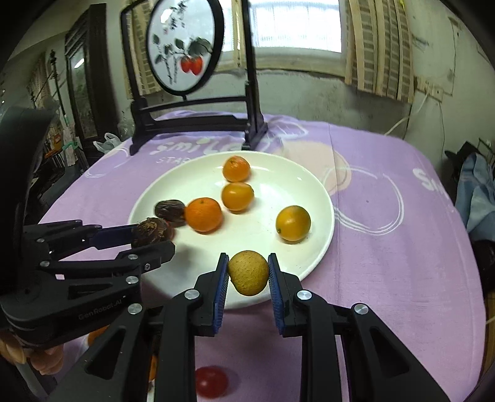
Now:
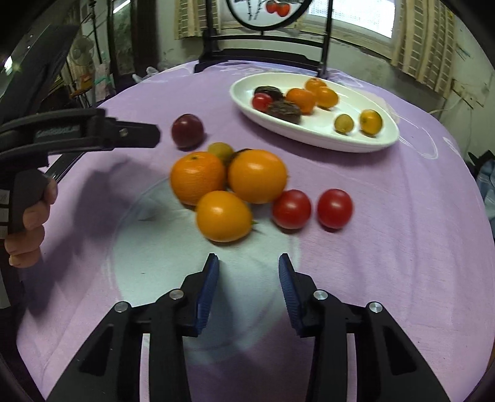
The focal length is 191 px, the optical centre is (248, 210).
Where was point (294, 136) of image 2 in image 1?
hidden
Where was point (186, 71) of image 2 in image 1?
[123, 155]
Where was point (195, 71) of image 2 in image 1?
[131, 153]
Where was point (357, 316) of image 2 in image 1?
on the gripper
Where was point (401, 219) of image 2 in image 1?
hidden
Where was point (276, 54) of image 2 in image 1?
[204, 120]
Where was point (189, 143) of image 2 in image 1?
hidden
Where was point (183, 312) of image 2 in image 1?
on the gripper
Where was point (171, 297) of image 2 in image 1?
on the gripper
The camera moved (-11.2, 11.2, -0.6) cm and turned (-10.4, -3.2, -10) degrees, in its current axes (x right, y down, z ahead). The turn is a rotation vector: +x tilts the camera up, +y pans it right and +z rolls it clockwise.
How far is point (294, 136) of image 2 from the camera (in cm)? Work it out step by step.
Match in image 1: hidden, so can't triangulate
Depth by eye ≈ 17.6 cm
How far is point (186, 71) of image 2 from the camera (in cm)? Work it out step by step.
Match in image 1: (123, 155)
Lens distortion: too large to triangulate
Depth by eye ≈ 42.6 cm
